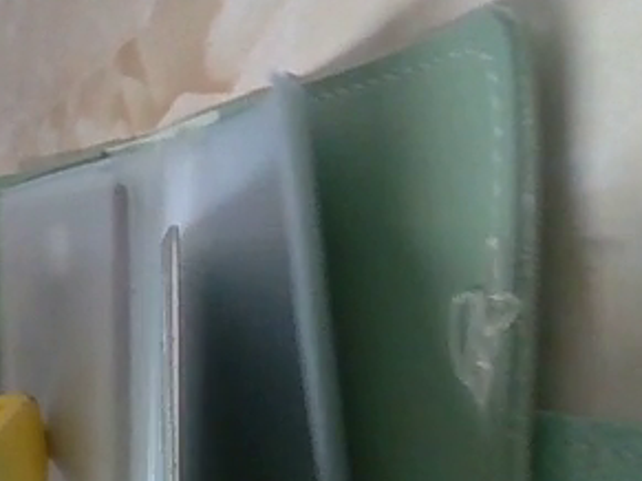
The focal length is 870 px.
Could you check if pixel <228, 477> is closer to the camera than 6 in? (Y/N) Y.
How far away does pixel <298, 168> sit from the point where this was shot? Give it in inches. Roughly 5 in.
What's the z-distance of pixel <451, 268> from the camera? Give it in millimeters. Roughly 100 mm.
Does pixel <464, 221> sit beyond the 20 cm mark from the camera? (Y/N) N.
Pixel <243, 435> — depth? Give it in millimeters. Roughly 121 mm.
